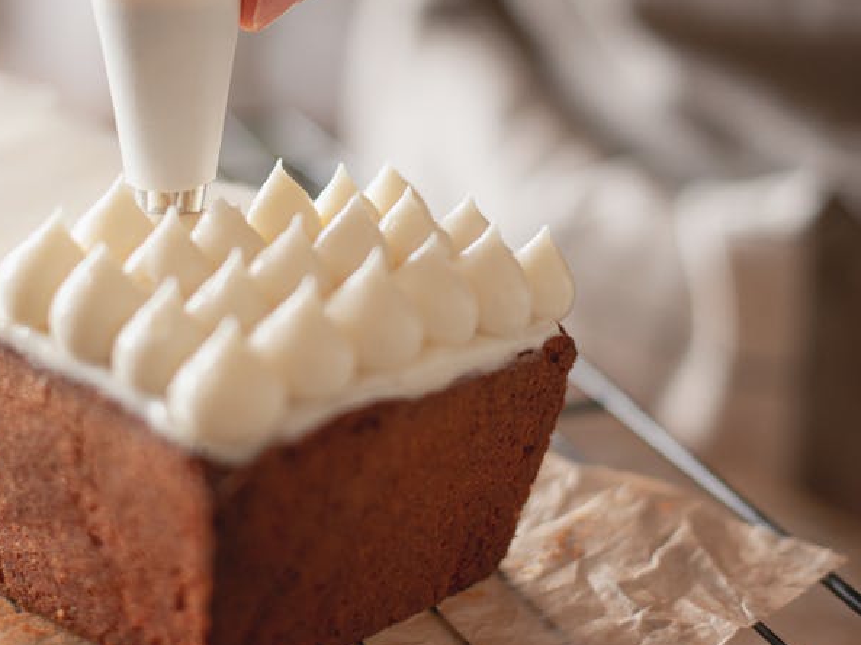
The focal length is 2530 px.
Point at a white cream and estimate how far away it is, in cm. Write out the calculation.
Position in the image: (156, 340)
Opposite edges: (131, 388), (179, 288)
Size in the image = √((179 - 131)² + (388 - 288)²) = 111 px
Actual size ≈ 2.4 cm
Depth = focal length · actual size / size in the image = 2530 · 2.4 / 111 = 54.7 cm
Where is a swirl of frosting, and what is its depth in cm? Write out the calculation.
Position in the image: (305, 346)
Opposite edges: (283, 299), (327, 394)
Size in the image = √((327 - 283)² + (394 - 299)²) = 105 px
Actual size ≈ 2.3 cm
Depth = focal length · actual size / size in the image = 2530 · 2.3 / 105 = 55.4 cm
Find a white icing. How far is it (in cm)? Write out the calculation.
Position in the image: (227, 391)
Opposite edges: (208, 339), (246, 446)
Size in the image = √((246 - 208)² + (446 - 339)²) = 114 px
Actual size ≈ 2.4 cm
Depth = focal length · actual size / size in the image = 2530 · 2.4 / 114 = 53.3 cm
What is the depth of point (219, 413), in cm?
53.2
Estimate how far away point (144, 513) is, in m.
0.556
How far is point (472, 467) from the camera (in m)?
0.595
